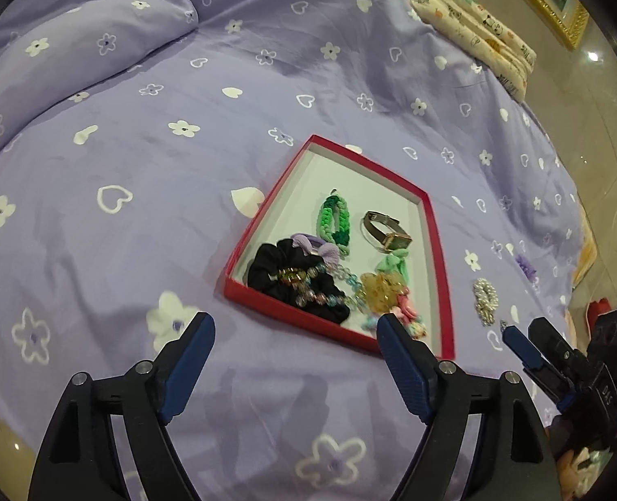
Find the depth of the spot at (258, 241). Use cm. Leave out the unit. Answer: 22
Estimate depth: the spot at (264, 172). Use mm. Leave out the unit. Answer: 284
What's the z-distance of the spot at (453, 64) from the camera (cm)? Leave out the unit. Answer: 42
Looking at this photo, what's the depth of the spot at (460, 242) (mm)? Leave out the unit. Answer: 381
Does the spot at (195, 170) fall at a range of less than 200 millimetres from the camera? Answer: No.
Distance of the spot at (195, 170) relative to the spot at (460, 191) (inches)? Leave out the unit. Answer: 21
